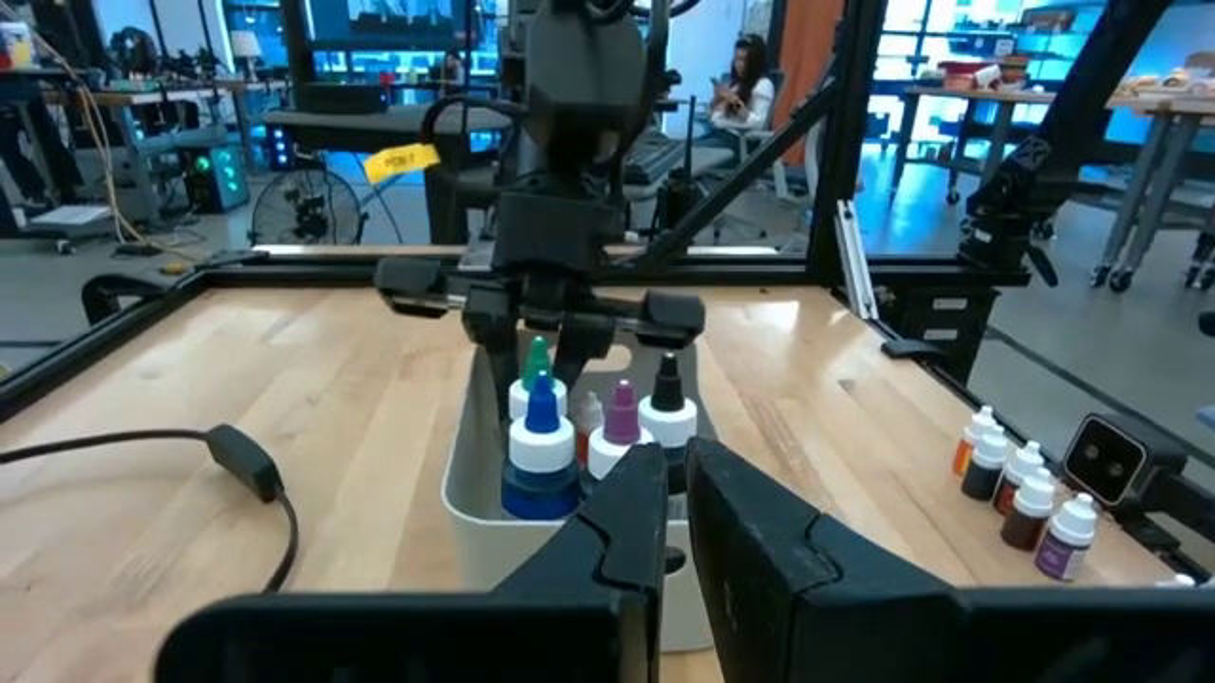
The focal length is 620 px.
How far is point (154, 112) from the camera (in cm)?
355.4
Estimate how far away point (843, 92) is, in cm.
67.5
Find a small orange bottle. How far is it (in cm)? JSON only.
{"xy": [980, 425], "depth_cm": 39.4}
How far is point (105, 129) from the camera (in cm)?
330.9
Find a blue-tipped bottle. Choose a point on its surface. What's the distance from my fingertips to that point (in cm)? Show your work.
Where the fingertips would meet: at (669, 454), depth ~ 11.0 cm
Blue-tipped bottle: at (542, 465), depth ~ 25.4 cm
Ahead = object depth - fingertip depth = 25.4 - 11.0 = 14.4 cm
Right of the fingertips ~ -3.9 cm
Down from the fingertips ~ 3.0 cm
Straight-line distance = sqrt(ahead**2 + right**2 + down**2) = sqrt(14.4**2 + (-3.9)**2 + 3.0**2) = 15.2 cm
